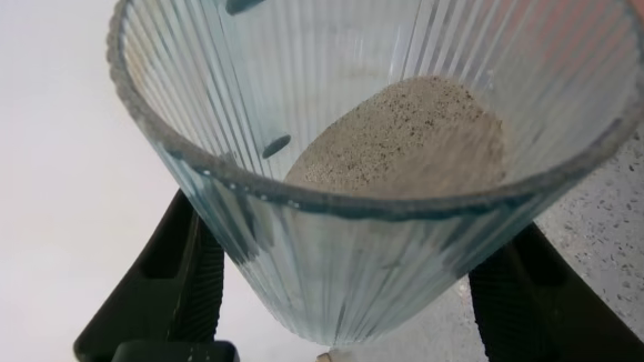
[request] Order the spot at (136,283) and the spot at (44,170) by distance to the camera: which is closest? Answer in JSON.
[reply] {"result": "spot at (136,283)"}
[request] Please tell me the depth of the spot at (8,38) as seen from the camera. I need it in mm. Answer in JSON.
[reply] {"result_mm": 293}
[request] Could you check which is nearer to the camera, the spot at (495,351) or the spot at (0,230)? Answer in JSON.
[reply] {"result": "spot at (495,351)"}
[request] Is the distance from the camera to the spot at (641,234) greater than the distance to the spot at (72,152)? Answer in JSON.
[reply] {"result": false}
